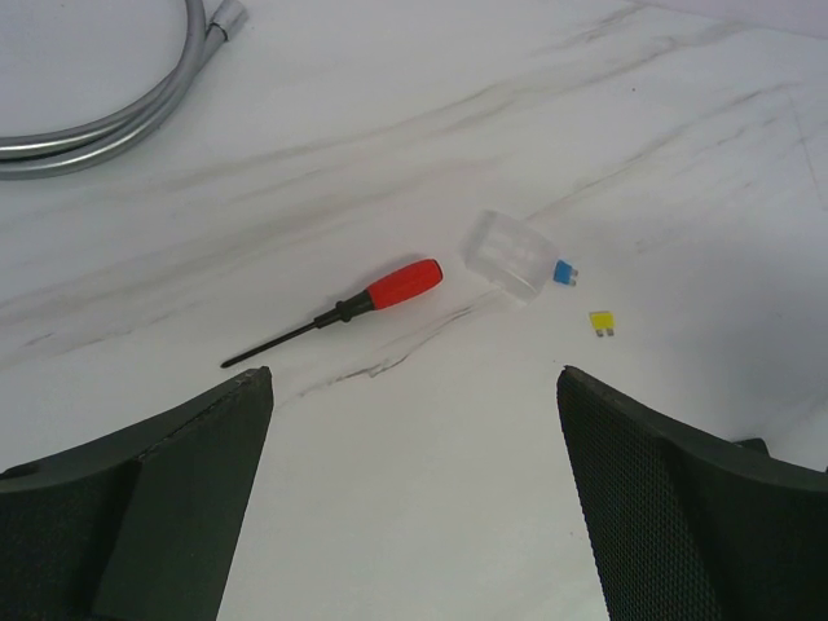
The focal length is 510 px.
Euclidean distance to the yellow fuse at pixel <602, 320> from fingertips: 12 inches
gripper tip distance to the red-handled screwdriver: 9 inches
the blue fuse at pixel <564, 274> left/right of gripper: right
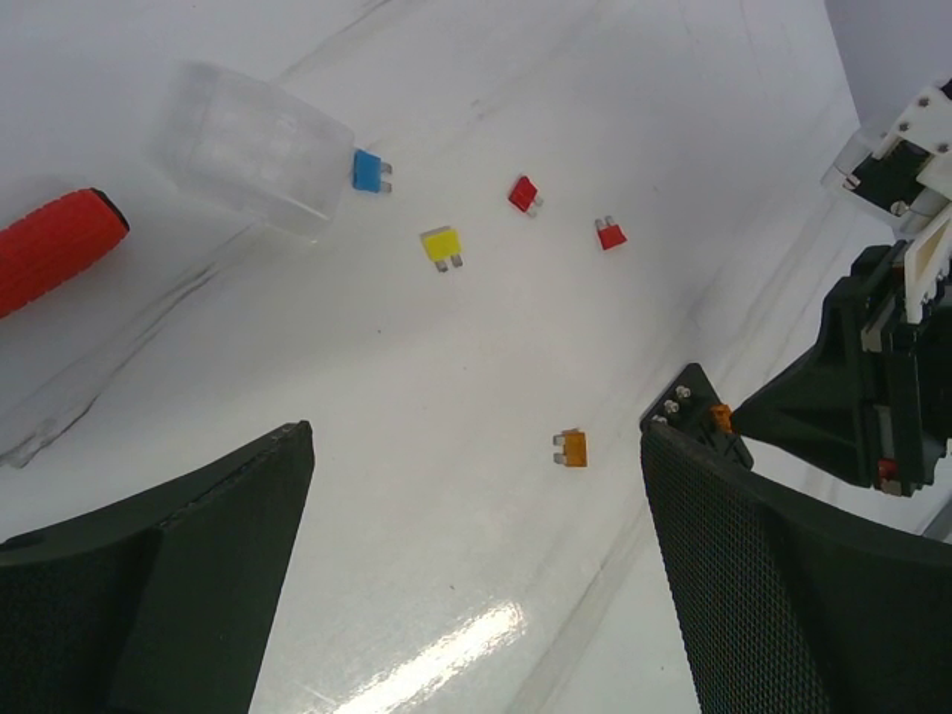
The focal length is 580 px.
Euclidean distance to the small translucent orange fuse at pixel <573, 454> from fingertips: 7 inches
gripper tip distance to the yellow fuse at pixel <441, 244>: 6 inches
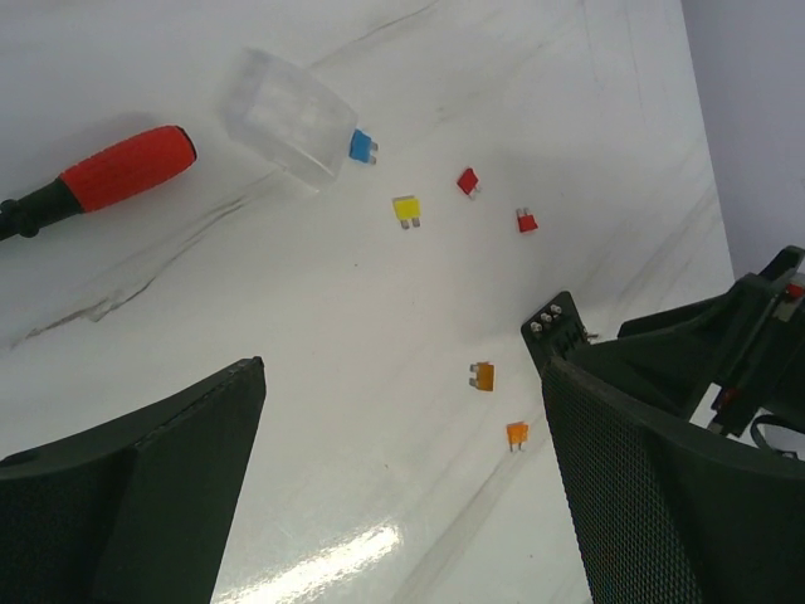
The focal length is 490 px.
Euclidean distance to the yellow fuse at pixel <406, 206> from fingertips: 8 inches
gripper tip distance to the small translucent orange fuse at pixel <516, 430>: 10 inches
